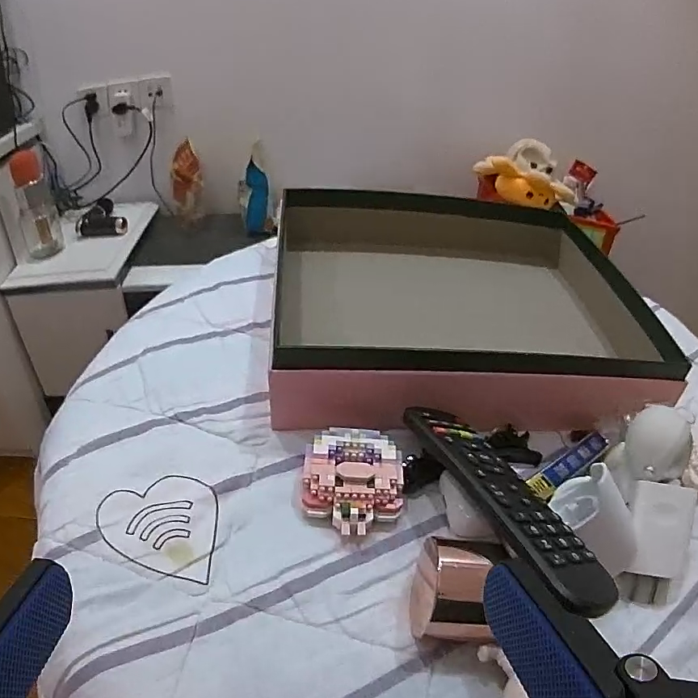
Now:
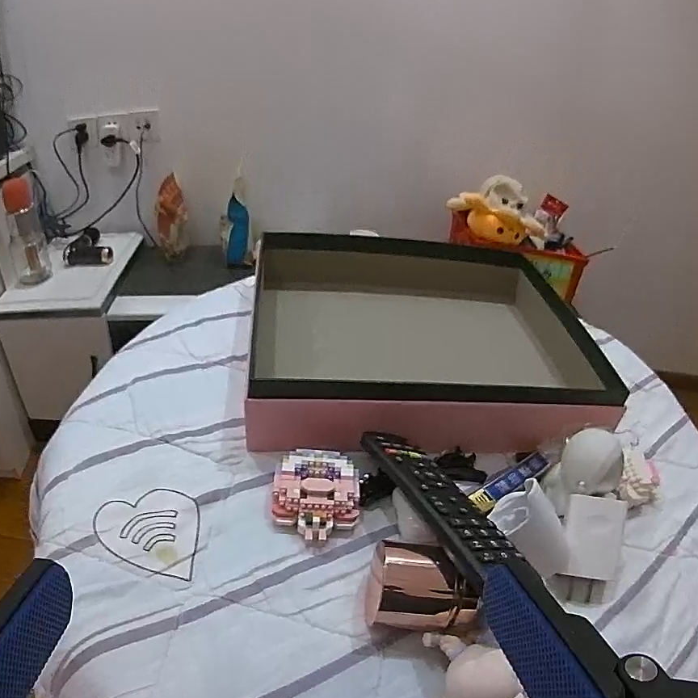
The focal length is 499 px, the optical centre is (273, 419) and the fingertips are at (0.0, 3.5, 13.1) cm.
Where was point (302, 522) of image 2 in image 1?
[338, 514]
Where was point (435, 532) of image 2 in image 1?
[492, 526]
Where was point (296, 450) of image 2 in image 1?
[330, 429]
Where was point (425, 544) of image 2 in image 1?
[481, 540]
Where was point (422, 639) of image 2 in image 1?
[477, 653]
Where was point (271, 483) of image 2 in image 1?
[301, 468]
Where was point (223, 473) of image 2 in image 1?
[245, 456]
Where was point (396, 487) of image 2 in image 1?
[444, 471]
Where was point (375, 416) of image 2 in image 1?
[414, 389]
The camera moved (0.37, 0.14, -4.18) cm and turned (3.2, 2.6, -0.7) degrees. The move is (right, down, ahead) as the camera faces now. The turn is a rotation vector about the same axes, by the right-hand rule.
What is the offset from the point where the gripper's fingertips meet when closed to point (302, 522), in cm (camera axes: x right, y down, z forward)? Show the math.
In image 1: (338, 514)
Lens distortion: small
Corrected for the turn = (338, 514) rotated by (-3.2, -2.6, 0.7) degrees = (314, 543)
Shift in y = 543 - 522 = 21 px
Pixels from centre = 543 - 419 = 124 px
Depth = (focal length * move down - pixels from centre * move ahead) / shift = (499 * 0.14 - 124 * (-4.18)) / 21 = (69.86 - (-518.32)) / 21 = 588.18 / 21 = 28.0 cm
Right of the camera = (x - centre x) * depth / focal length = (302 - 273) * 28.0 / 499 = 1.6 cm
Down from the camera = (y - centre y) * depth / focal length = (522 - 419) * 28.0 / 499 = 5.8 cm
From the fingertips = (right, down, depth) - fingertips = (1.6, 5.8, 28.0) - (0.0, 3.5, 13.1) = (1.6, 2.3, 14.9) cm
Between the fingers? no
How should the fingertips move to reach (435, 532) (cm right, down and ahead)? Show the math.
In image 1: (492, 526)
Lens distortion: too large to triangulate
Depth by eye ≈ 23.8 cm
Right of the camera ≈ 8.2 cm
Down from the camera ≈ 5.7 cm
From the fingertips = (right, down, depth) - fingertips = (8.2, 5.7, 23.8) - (0.0, 3.5, 13.1) = (8.2, 2.2, 10.7) cm
Between the fingers? no
